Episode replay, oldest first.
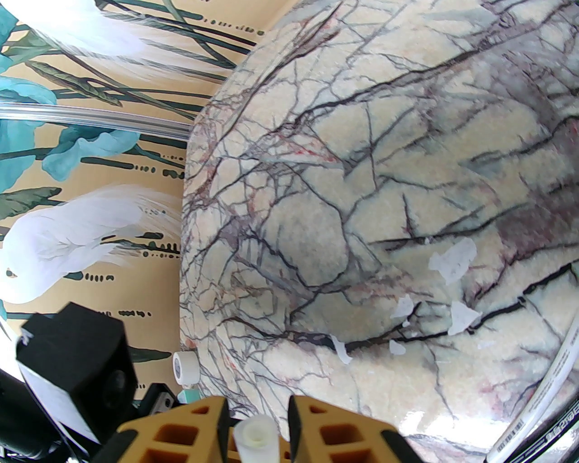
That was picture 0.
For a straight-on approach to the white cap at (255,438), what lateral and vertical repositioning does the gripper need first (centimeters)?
0.4 cm to the left, 1.9 cm down

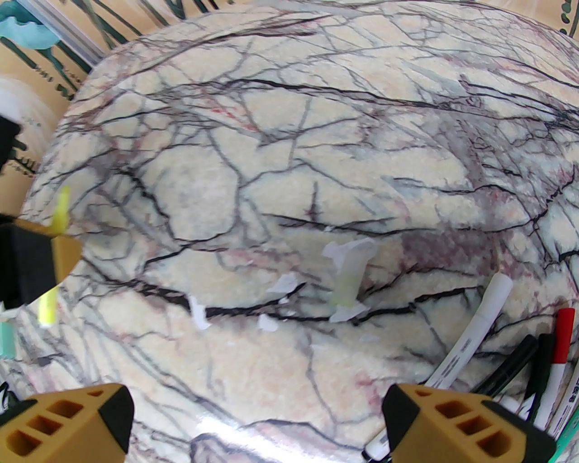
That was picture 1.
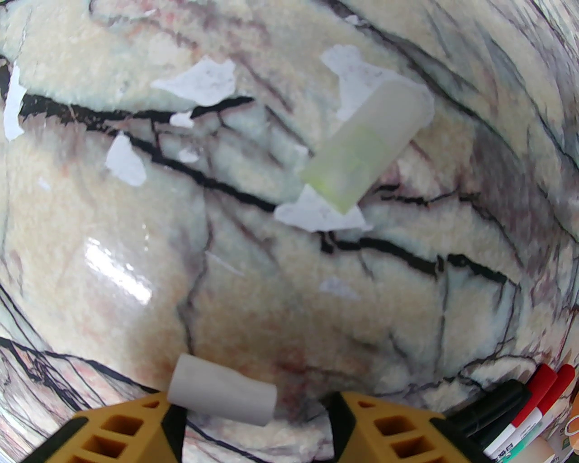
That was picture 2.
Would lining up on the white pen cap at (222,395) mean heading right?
no

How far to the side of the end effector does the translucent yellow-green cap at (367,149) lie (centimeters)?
2.5 cm to the right

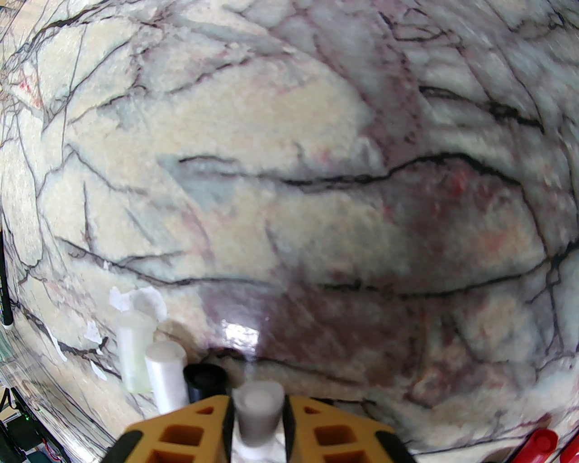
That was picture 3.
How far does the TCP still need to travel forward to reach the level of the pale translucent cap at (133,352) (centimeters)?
approximately 2.1 cm

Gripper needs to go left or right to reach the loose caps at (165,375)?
left

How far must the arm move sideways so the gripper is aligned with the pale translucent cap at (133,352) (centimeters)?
5.7 cm to the left

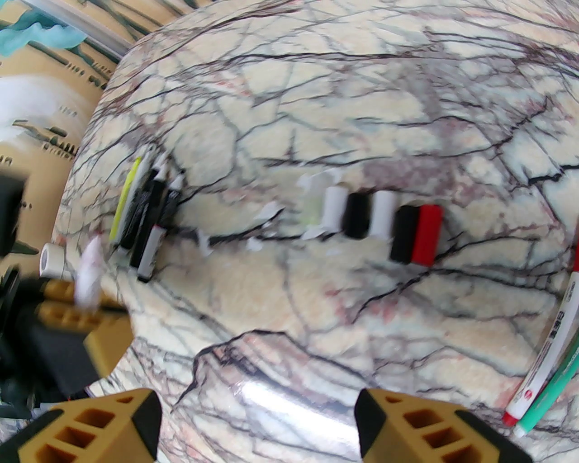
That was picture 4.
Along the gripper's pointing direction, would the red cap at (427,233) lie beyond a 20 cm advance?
no

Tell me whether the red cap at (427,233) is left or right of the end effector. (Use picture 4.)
right

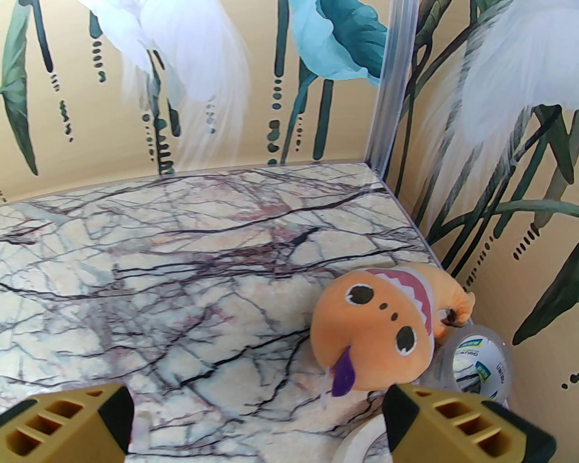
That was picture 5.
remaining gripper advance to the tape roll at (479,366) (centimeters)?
approximately 9.3 cm

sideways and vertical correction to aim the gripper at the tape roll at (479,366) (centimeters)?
24.6 cm to the right, 16.2 cm down

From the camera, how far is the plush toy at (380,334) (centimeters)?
approximately 20.5 cm

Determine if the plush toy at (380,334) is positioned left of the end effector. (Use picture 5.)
no

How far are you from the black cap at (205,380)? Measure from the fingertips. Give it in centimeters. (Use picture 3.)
approximately 2.1 cm

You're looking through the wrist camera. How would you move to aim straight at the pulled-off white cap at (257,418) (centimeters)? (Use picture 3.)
0.3 cm to the left, 0.4 cm down

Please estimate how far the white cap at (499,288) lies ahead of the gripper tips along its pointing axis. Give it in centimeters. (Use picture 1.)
approximately 5.0 cm

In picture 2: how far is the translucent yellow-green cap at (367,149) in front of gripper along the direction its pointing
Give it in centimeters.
approximately 1.6 cm

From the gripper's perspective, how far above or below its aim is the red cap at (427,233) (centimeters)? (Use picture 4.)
0.7 cm up

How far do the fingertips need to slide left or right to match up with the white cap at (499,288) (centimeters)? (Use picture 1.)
14.4 cm to the right

